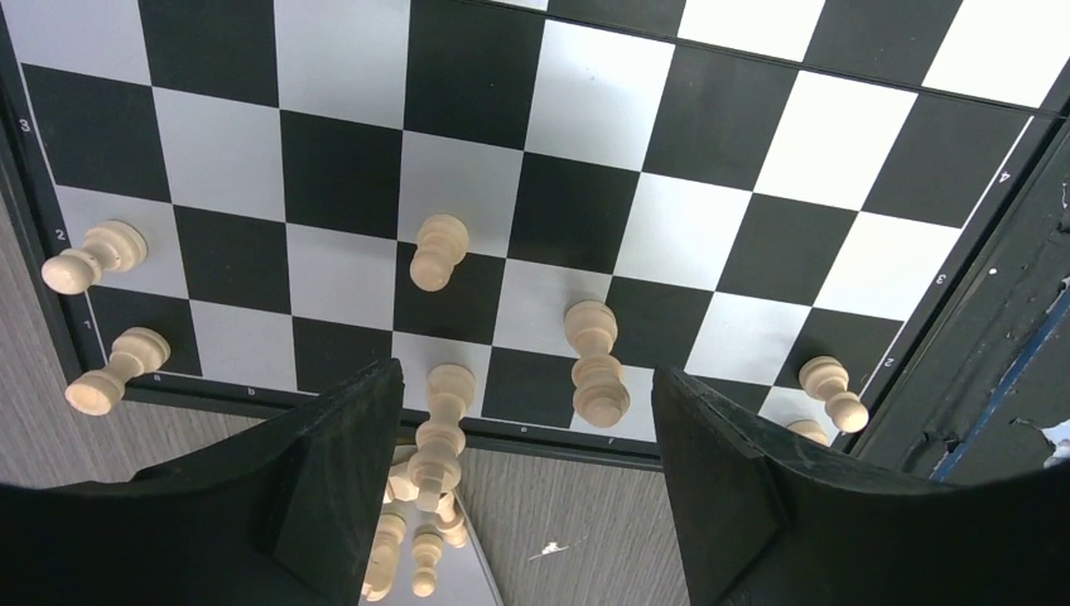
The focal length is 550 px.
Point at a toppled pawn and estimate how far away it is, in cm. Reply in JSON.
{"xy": [443, 232], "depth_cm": 16.5}
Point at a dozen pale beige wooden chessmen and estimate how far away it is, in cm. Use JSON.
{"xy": [599, 398], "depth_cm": 15.0}
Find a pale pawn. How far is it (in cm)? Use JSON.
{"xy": [112, 251], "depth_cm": 16.9}
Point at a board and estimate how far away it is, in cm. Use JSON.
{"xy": [714, 169], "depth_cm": 16.3}
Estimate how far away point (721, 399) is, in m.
0.112
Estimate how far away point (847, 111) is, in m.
0.155
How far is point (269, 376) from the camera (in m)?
0.206
